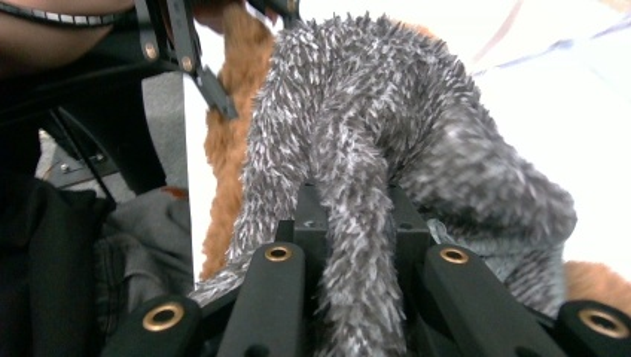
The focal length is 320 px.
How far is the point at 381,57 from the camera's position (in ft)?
0.344

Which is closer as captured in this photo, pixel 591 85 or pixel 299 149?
pixel 299 149

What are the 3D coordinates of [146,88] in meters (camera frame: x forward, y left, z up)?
(1.562, 0.819, 0.437)

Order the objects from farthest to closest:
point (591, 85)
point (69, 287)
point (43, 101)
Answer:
1. point (43, 101)
2. point (591, 85)
3. point (69, 287)

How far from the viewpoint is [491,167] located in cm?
8.7

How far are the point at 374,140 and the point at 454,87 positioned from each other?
0.034 meters

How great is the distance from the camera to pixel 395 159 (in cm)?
9.8

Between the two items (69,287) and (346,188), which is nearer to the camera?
(346,188)

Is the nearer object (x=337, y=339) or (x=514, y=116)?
(x=337, y=339)

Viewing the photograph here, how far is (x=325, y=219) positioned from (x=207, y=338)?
0.036 m

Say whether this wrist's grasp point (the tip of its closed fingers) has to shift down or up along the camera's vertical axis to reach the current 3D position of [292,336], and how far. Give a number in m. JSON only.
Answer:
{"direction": "down", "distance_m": 0.017}

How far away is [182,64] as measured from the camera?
197 millimetres

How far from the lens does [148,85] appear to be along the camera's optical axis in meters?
1.577

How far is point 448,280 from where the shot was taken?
0.060 meters

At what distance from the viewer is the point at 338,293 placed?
6.7 centimetres

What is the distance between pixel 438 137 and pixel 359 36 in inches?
1.86

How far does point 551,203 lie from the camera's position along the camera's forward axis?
8.8cm

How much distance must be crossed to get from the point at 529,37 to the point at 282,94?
381mm

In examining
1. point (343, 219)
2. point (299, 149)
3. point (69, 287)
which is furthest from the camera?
point (69, 287)

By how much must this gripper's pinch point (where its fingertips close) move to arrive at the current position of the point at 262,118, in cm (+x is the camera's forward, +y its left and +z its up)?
(0.5, 2.8, 2.8)

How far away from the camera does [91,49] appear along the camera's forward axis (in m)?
0.396

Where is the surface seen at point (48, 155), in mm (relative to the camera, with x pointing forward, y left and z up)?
(1343, 1118, 96)

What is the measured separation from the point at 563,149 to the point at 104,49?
50.4 centimetres

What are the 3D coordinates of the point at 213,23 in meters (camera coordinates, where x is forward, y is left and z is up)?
(0.238, 0.075, 0.115)

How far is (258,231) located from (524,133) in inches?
11.19

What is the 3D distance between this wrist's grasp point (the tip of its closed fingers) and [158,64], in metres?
0.157

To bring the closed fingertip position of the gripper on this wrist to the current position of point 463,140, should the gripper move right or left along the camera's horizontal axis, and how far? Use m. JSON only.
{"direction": "right", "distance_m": 0.033}
